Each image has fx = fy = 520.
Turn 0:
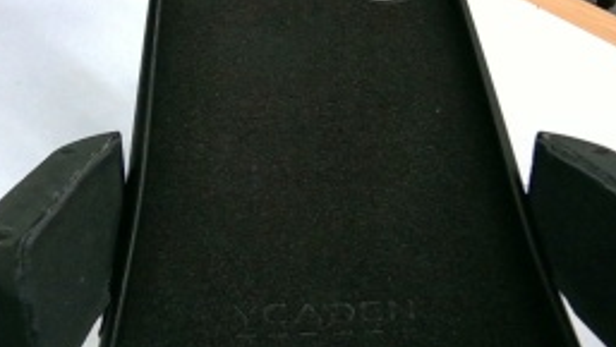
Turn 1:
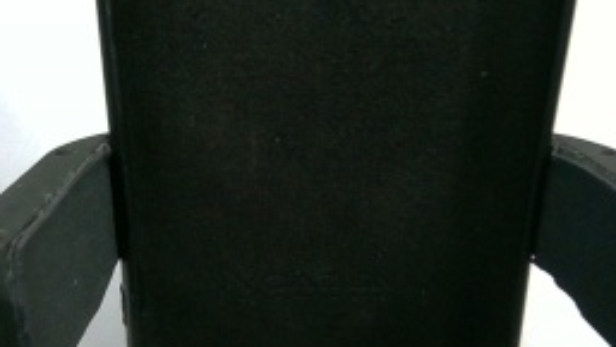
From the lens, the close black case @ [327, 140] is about 0.089m away.
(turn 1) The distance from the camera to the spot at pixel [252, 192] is 0.090m.
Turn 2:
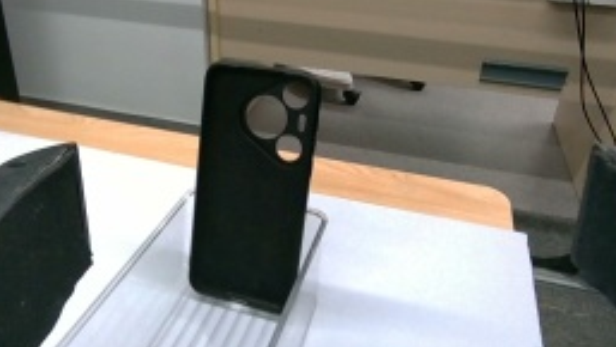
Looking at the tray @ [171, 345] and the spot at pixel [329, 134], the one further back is the spot at pixel [329, 134].
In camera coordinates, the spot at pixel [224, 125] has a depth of 0.343m.
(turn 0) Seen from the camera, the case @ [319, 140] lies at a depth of 0.105m.
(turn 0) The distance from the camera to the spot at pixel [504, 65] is 0.327m.
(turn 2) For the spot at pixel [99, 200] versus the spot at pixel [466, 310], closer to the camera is the spot at pixel [466, 310].
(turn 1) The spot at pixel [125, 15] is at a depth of 0.080m.
